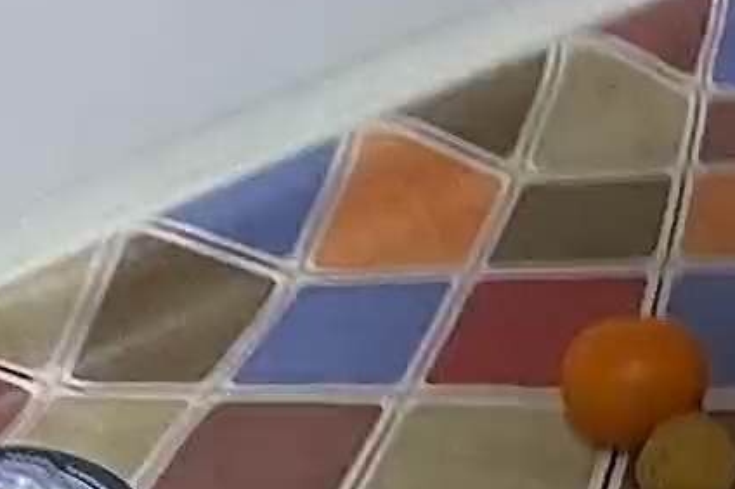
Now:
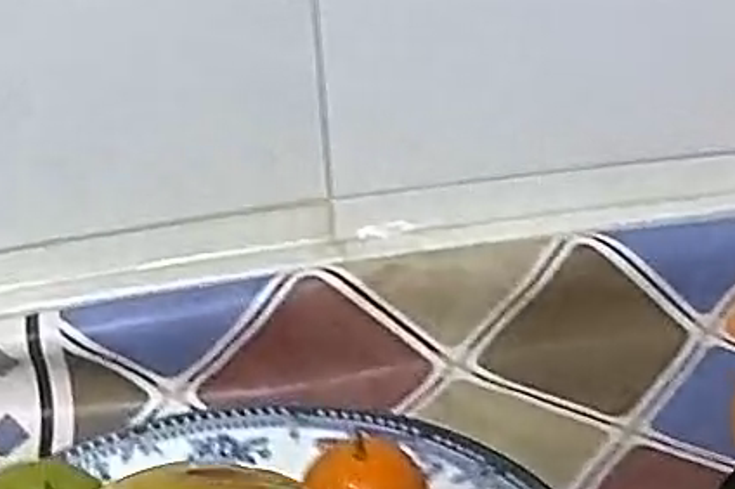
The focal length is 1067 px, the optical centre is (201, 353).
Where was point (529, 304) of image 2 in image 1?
[101, 307]
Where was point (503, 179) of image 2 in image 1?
[54, 200]
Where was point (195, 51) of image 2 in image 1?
out of view
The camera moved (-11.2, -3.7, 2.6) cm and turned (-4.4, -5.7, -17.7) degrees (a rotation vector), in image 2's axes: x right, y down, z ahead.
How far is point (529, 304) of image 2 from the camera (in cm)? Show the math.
Same point in image 1: (101, 307)
Lens distortion: too large to triangulate
Depth by eye ≈ 39.9 cm
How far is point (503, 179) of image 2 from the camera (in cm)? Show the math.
Same point in image 1: (54, 200)
Lens distortion: too large to triangulate
Depth by eye ≈ 41.1 cm
